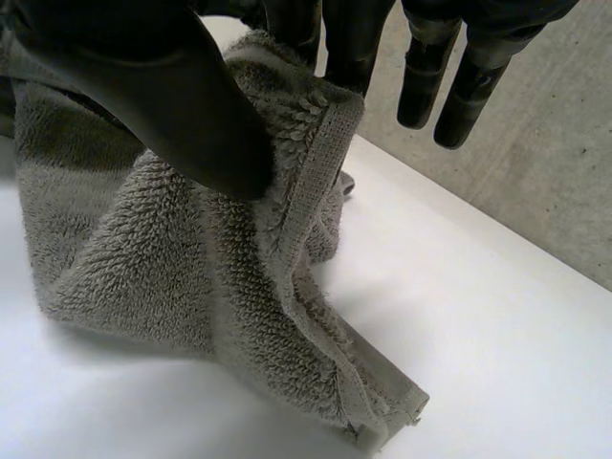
Distance from the point at [538, 383] to the point at [588, 139]?
(A) 40.8 centimetres (B) 20.2 centimetres (C) 10.0 centimetres (D) 5.0 centimetres
A
Tell me the distance between the camera and the point at [538, 383].
(A) 9.3 centimetres (B) 55.9 centimetres (C) 17.0 centimetres (D) 30.8 centimetres
D
Kindly provide the distance between the point at [272, 403] and the point at [578, 128].
(A) 58.8 centimetres (B) 39.1 centimetres
A
Work out how far the point at [516, 198] is from the point at [513, 98].
(A) 8.6 centimetres (B) 16.0 centimetres (C) 4.7 centimetres (D) 29.7 centimetres
B
Taking 100 centimetres as the threshold, is the point at [578, 128] beyond it from the camera?
(A) No (B) Yes
A
The point at [272, 403] — depth?
(A) 21.6 centimetres (B) 10.2 centimetres
A
The point at [588, 139] — depth?
(A) 32.4 centimetres (B) 53.8 centimetres (C) 11.7 centimetres (D) 19.5 centimetres
B
Does the point at [516, 198] sit beyond the 30 centimetres mark from the camera?
(A) Yes (B) No
A
